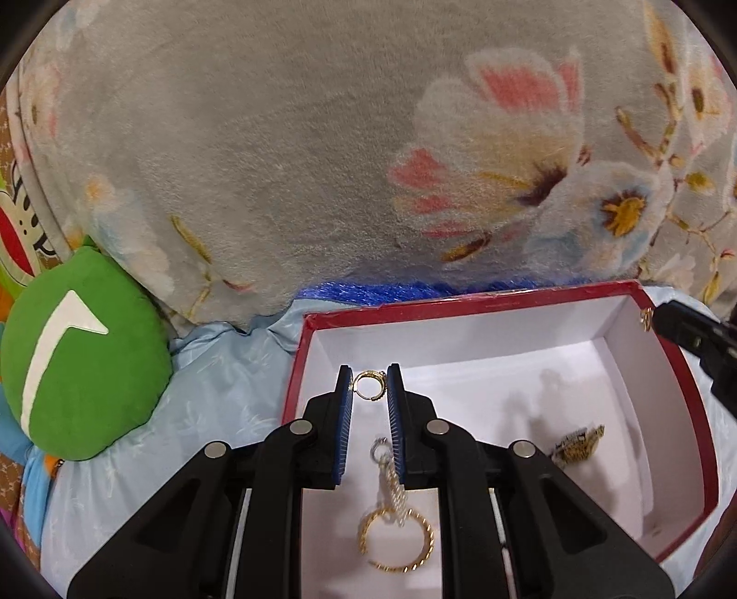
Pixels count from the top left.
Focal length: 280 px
Query: Please report the distance between the lens and the surface at column 384, row 475. [millimetres] Answer in a sentence.
Result: From the lens, the surface at column 384, row 475 is about 204 mm away.
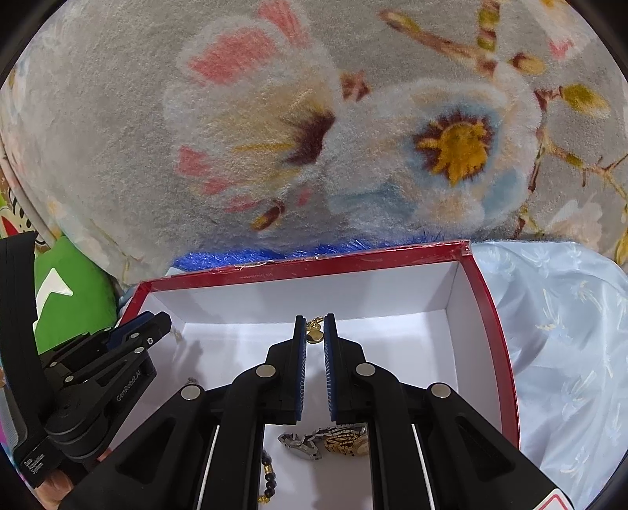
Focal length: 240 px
Query: Please report the distance between the lens and the surface at column 289, row 165. [millimetres] Answer in a sentence.
Result: From the lens, the surface at column 289, row 165 is about 198 mm away.
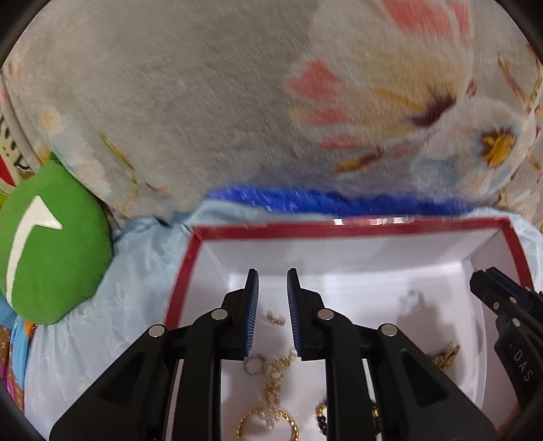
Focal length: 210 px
Query: Please report the distance between the lens and the surface at column 337, row 336. [millimetres] Answer in a sentence.
Result: From the lens, the surface at column 337, row 336 is about 64 mm away.
